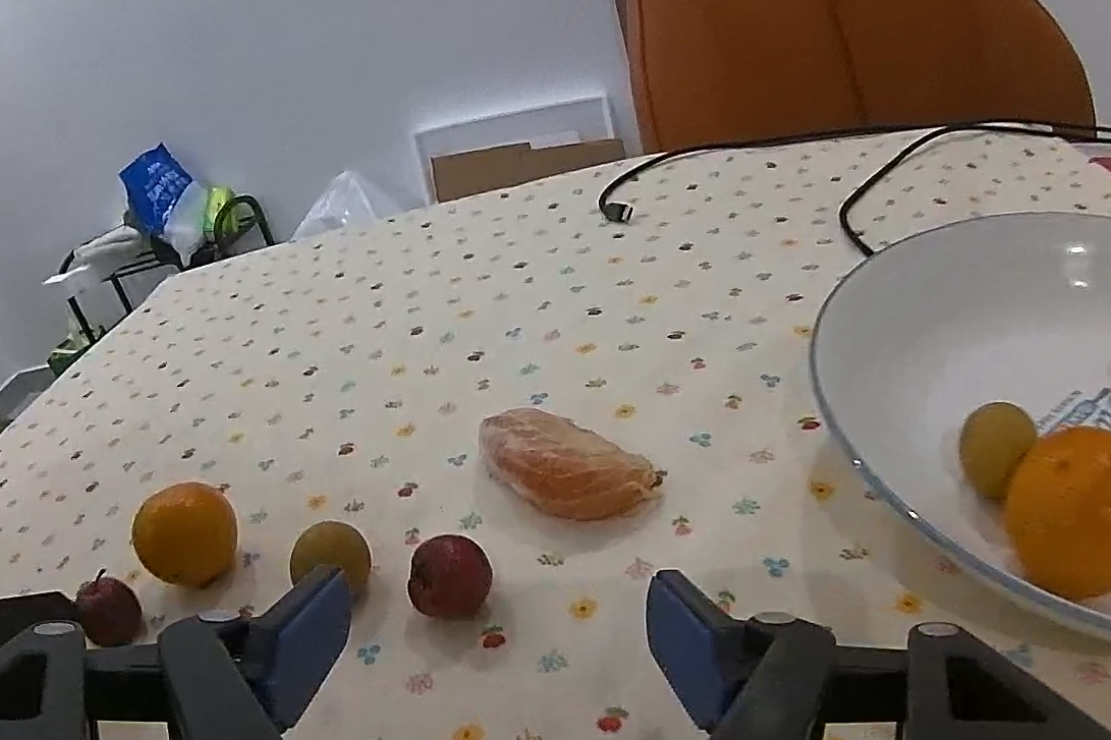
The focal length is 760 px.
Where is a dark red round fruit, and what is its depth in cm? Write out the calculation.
Pixel: (449, 583)
Edge pixels: (444, 618), (457, 534)
Apparent size = sqrt((457 - 444)^2 + (618 - 534)^2) = 85 px
Real size: about 2.3 cm
Depth = focal length * real size / apparent size = 760 * 2.3 / 85 = 20.6 cm
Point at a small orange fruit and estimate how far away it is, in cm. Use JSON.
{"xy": [1082, 501], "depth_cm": 12.9}
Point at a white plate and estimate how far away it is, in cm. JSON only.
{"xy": [1020, 308], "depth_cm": 22.4}
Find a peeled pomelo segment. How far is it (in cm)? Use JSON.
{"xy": [556, 464], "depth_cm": 22.2}
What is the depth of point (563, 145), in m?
1.56
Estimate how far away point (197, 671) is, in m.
0.08
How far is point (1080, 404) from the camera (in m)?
0.19
